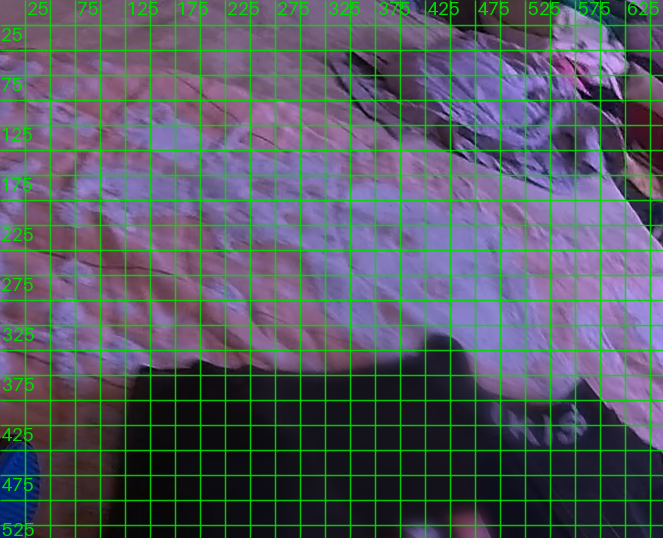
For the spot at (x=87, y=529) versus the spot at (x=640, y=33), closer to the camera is the spot at (x=87, y=529).
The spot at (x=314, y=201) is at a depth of 17.1 inches.
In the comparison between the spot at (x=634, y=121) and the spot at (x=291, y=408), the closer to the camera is the spot at (x=291, y=408).
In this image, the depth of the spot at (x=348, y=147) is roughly 21.5 inches.
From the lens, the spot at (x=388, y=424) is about 10.6 inches away.
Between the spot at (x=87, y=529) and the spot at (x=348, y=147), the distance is 16.9 inches.
